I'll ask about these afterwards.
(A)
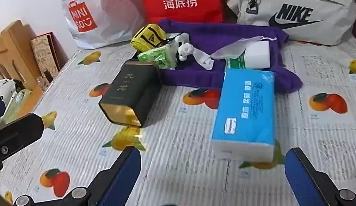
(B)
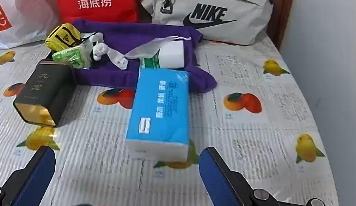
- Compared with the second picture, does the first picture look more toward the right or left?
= left
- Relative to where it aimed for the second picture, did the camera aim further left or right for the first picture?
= left
